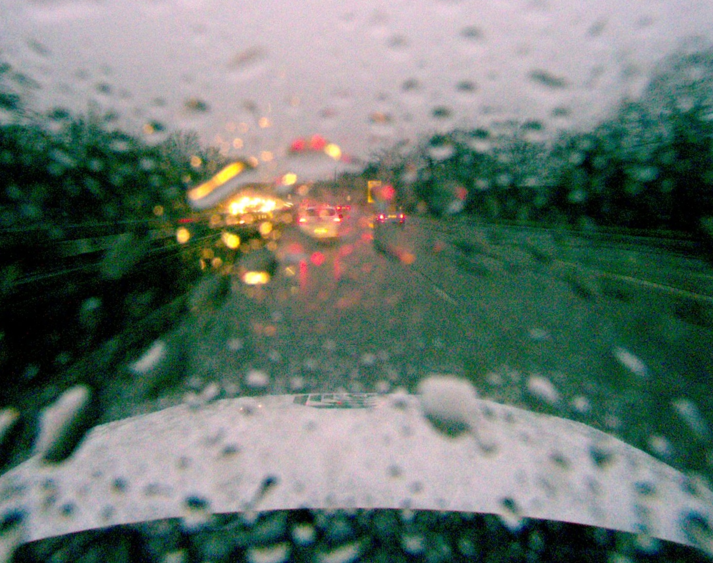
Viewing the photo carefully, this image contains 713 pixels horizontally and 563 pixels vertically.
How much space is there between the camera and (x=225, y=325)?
6.60 m

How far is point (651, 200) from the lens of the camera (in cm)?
3084

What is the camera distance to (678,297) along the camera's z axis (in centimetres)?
820

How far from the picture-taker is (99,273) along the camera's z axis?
689 centimetres

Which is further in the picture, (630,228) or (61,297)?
(630,228)

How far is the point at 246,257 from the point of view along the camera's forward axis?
537 inches

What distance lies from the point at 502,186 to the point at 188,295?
50351 mm

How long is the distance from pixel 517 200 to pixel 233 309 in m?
47.7

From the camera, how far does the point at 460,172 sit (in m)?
61.7

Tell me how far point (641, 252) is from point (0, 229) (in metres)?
15.8

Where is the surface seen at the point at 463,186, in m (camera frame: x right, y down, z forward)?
(13.12, -11.82, 62.61)

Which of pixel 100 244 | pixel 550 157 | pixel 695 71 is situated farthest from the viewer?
pixel 550 157

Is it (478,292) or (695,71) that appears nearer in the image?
(478,292)

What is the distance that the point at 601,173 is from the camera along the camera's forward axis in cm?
3618

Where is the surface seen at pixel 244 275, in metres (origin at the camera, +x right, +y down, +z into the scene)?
(-2.52, -0.16, 11.08)

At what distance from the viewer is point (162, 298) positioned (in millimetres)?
7676

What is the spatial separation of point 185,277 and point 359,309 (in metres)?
4.15

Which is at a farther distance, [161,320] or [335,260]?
[335,260]

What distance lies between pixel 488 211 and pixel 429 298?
47.7m

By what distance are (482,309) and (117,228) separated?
19.0 feet

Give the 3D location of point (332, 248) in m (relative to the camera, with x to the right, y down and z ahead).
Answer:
(-0.97, -1.27, 18.70)

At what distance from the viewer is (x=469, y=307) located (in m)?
7.50

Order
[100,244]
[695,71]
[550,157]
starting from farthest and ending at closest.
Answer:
[550,157], [695,71], [100,244]
